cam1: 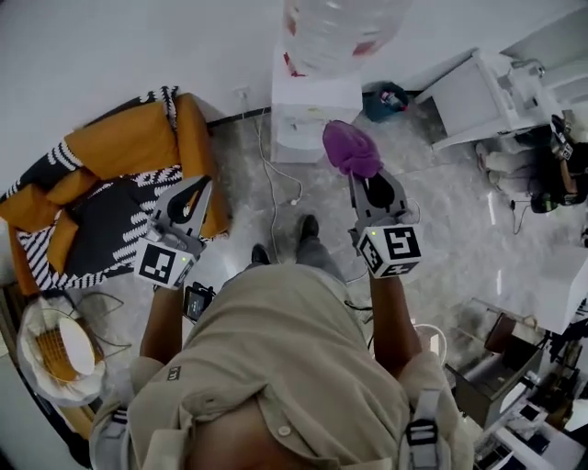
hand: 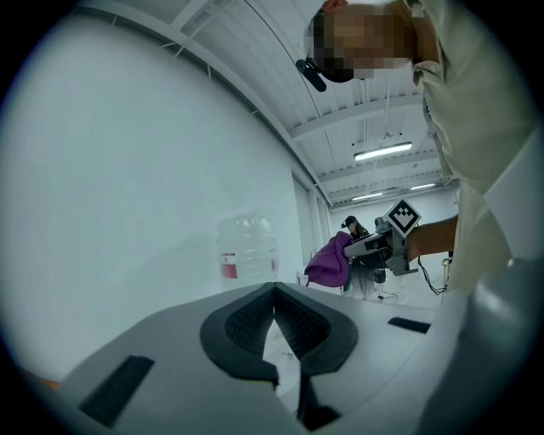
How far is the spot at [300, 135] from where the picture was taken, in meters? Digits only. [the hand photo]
1.759
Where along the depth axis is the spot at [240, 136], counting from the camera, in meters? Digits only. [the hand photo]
1.071
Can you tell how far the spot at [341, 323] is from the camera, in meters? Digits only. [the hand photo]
0.049
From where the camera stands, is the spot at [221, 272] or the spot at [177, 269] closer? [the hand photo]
spot at [177, 269]
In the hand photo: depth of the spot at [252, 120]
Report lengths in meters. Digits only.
1.273
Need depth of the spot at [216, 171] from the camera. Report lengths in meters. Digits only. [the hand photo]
0.805
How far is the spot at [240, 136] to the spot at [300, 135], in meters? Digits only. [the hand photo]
1.124
